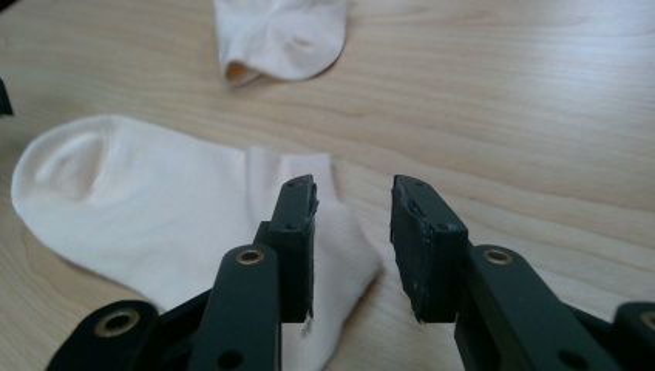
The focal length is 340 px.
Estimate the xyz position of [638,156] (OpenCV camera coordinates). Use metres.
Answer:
(0.121, -0.011, 0.129)

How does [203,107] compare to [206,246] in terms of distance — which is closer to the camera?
[206,246]

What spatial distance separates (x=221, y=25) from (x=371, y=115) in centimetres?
12.2

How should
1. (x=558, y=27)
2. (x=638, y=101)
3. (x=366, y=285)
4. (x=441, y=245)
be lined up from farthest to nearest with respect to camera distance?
(x=558, y=27) > (x=638, y=101) > (x=366, y=285) > (x=441, y=245)

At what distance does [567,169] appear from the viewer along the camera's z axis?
0.133 m

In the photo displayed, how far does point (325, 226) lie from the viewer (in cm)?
13.1

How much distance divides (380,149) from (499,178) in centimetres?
5.2

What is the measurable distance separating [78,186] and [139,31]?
0.159m

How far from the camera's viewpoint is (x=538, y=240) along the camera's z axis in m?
0.121

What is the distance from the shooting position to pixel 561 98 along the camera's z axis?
15.1cm

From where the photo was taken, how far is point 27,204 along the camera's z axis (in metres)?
0.187

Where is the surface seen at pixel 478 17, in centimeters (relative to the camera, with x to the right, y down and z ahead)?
(8.8, -9.7, 19.4)

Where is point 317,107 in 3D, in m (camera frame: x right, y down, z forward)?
(-0.005, -0.042, 0.183)

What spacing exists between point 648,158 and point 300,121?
14.9cm

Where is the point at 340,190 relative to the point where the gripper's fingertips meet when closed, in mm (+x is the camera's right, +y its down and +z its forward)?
(-3, -4, 39)

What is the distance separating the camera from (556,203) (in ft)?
0.415

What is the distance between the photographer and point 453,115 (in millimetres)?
160

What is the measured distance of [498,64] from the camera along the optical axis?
6.74 inches

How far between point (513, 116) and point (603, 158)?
0.124ft

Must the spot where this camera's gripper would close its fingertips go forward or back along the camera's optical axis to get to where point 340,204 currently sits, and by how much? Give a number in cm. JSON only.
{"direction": "forward", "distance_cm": 3.2}

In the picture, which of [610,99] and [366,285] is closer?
[366,285]

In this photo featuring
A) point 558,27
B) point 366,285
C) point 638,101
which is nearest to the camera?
point 366,285

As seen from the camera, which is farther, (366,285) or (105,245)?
(105,245)

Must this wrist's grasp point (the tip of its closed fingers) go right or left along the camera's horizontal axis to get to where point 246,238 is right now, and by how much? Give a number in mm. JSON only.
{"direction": "left", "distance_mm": 43}

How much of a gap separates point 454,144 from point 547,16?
0.336 ft

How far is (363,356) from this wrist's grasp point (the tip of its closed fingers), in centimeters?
5.1

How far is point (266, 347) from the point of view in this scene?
1.93 inches
